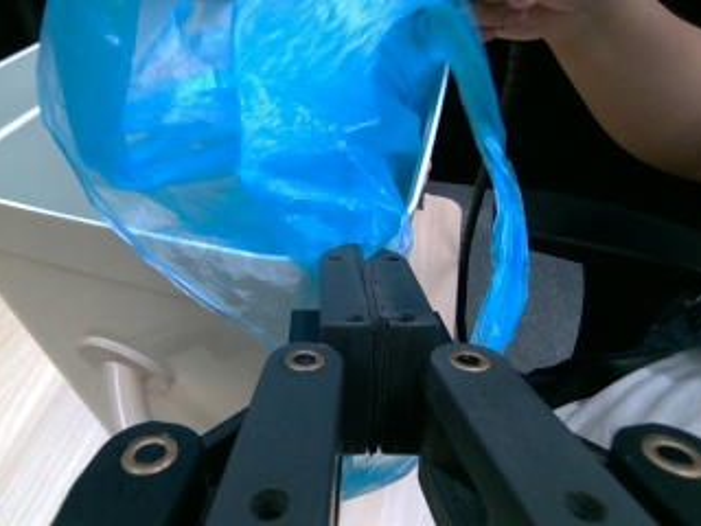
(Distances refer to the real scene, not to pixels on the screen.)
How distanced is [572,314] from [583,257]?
0.919 m

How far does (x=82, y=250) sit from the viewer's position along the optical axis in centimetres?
12.6

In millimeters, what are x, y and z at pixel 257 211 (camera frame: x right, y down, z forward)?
(-25, -14, 127)

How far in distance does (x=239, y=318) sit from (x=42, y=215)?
5.3 cm

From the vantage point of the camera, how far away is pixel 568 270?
4.715ft

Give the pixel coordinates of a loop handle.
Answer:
(500, 231)

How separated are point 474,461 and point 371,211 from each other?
0.081 m

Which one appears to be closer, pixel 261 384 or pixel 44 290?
pixel 261 384

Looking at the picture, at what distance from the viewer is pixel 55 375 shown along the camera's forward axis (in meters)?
0.408

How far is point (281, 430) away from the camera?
0.188ft

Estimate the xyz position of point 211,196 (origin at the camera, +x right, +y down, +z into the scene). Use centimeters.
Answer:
(-4.0, -1.9, 13.3)

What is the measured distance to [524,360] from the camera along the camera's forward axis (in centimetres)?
120.0

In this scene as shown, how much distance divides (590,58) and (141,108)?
1.075 feet

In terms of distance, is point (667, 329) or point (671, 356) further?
point (667, 329)

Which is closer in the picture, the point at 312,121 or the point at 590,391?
the point at 312,121

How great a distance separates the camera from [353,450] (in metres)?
0.084

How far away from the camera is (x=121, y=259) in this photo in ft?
0.392

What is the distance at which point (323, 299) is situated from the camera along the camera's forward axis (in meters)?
0.087
